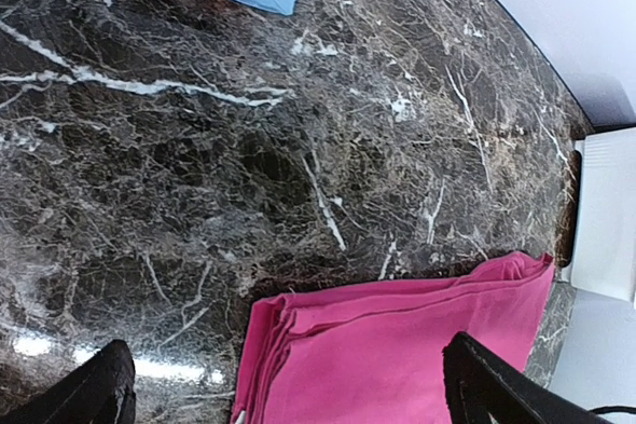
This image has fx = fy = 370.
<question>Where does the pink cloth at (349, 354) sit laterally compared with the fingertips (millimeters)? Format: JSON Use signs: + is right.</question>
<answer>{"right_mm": 52}</answer>
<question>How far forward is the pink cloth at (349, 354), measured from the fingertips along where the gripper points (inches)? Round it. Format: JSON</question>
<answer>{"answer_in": 5}</answer>
